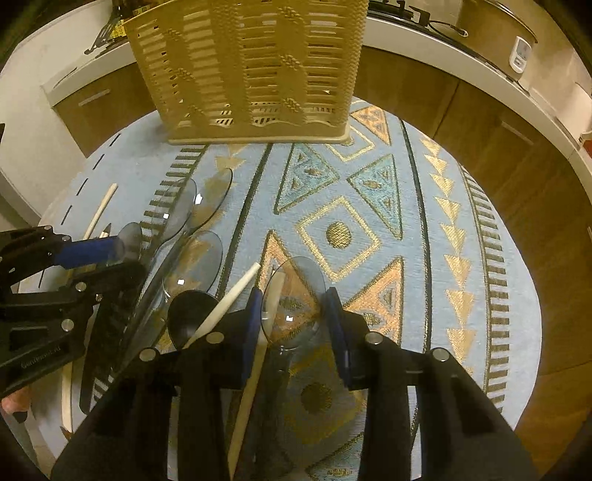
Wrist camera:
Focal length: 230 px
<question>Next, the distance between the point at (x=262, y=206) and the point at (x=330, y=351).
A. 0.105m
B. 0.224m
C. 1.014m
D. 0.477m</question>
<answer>A.</answer>
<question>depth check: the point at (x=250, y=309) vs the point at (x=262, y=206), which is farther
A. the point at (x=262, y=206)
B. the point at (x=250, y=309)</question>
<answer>A.</answer>
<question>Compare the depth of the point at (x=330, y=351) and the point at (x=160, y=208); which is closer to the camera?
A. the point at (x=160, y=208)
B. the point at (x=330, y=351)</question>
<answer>B.</answer>
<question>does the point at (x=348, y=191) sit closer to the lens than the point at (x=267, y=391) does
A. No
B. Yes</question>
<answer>A.</answer>
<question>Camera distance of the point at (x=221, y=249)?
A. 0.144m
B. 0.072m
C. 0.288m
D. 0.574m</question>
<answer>A.</answer>
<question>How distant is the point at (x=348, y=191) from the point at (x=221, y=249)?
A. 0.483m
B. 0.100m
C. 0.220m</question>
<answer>B.</answer>
